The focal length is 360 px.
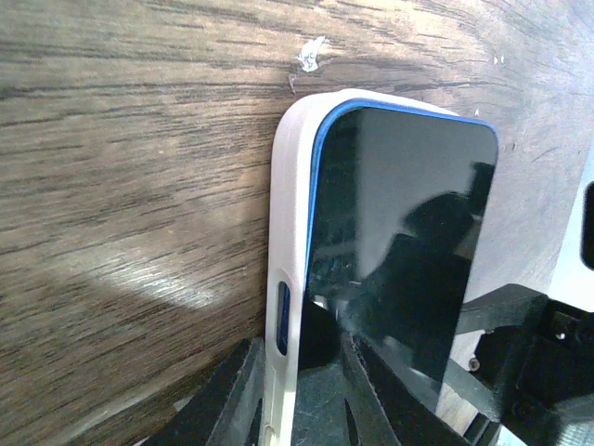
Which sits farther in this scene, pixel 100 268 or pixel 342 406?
pixel 342 406

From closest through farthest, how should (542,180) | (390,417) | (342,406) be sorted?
(390,417), (342,406), (542,180)

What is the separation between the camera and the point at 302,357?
0.087 metres

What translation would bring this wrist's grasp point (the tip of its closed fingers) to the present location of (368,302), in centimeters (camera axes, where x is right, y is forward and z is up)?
(1.8, 0.2, 1.4)

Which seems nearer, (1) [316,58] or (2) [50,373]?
(2) [50,373]

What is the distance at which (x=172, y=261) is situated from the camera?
0.073m

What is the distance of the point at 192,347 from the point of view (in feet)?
0.269

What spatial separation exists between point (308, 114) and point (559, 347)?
17.0cm

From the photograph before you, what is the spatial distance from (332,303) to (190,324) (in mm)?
33

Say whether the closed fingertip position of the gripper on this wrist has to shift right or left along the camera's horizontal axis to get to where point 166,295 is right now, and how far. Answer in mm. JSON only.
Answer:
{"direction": "left", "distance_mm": 28}

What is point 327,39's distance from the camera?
8.7cm

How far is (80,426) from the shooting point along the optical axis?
68 millimetres

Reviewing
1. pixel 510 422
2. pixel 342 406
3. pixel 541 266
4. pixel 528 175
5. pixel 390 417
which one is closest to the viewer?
pixel 390 417

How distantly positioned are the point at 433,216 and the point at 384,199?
23 millimetres

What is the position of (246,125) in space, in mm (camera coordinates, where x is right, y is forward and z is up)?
(-11, 77, 21)

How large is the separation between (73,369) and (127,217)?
0.094 feet

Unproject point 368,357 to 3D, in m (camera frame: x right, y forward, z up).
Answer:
(0.014, 0.078, -0.028)

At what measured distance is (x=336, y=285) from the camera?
88mm

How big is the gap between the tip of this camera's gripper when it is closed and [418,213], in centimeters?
5.0

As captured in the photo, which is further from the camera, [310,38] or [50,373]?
[310,38]

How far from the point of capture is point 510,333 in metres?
0.172

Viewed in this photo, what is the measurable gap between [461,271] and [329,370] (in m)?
0.059

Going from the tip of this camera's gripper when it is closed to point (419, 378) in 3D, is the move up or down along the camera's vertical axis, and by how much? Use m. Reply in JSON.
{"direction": "down", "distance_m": 0.018}

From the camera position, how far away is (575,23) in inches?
9.28

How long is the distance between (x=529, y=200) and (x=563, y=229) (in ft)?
0.703

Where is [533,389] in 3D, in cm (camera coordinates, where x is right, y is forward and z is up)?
(11.0, 17.1, -7.8)

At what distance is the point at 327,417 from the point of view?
0.100m
